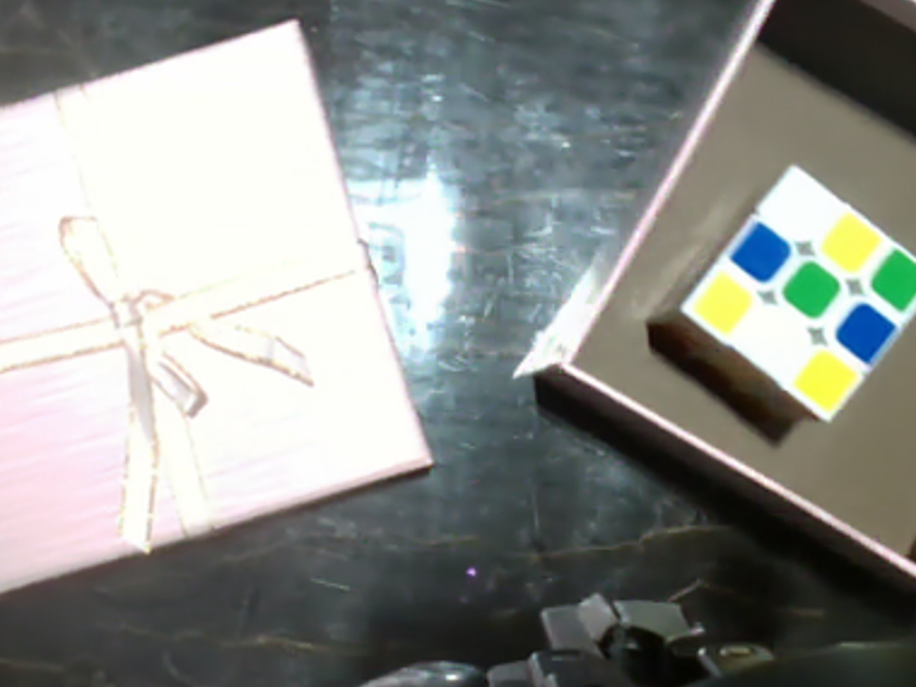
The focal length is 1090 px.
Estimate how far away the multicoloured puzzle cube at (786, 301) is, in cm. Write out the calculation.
Physical size ≈ 5.6 cm
Opposite edges: (724, 251), (870, 370)
Size in pixels = √((870 − 724)² + (370 − 251)²) = 188 px
Depth = focal length × physical size ÷ size in pixels = 1090 × 5.6 ÷ 188 = 32.5 cm
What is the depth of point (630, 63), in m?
0.385
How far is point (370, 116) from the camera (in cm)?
38.5
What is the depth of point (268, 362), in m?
0.350
